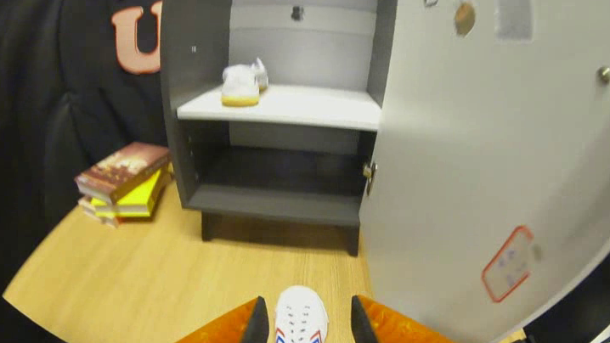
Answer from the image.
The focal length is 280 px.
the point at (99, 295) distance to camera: 385 mm.
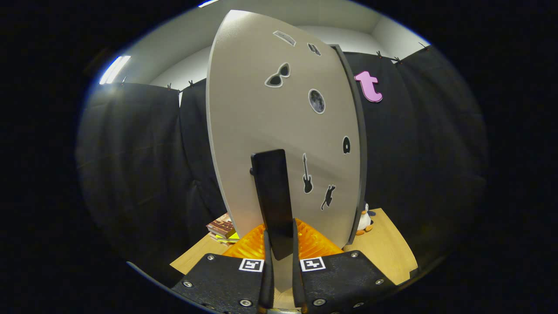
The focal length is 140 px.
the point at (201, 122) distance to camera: 754 mm.
